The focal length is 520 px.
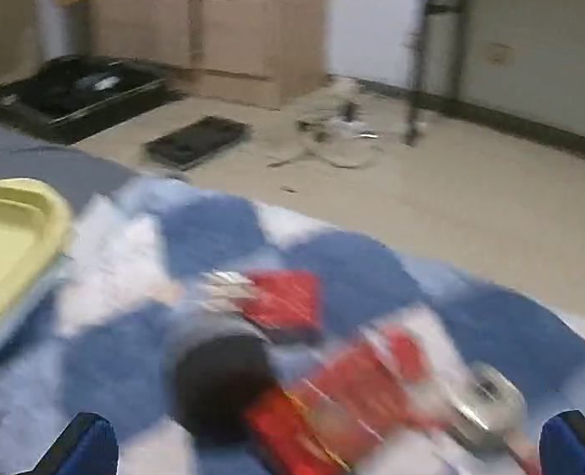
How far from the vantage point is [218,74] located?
1.941 meters

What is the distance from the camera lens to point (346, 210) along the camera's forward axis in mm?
1346

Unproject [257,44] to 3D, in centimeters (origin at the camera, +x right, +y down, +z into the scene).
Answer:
(-13.0, -69.6, 180.2)

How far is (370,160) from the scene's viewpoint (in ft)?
5.185

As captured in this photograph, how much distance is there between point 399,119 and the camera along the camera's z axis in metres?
1.844

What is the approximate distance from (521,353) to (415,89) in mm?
1403

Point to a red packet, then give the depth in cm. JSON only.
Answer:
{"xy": [321, 424], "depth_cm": 28.4}

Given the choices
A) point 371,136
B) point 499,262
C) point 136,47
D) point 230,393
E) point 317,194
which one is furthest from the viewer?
point 136,47

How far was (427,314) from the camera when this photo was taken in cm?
37.4

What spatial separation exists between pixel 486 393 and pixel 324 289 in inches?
6.39

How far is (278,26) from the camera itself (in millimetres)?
1755

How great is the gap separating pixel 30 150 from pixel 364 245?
49.8 cm

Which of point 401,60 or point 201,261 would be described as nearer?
point 201,261

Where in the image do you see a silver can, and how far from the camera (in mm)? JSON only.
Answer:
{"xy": [483, 401], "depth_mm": 273}

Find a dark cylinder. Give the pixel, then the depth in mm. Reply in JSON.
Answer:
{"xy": [218, 378], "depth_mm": 284}

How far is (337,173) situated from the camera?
4.930 ft

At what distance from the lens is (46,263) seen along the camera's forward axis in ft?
1.433

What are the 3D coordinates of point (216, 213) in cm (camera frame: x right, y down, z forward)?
(-7.3, -2.3, 50.2)

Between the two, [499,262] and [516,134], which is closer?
[499,262]

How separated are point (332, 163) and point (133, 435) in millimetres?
1315
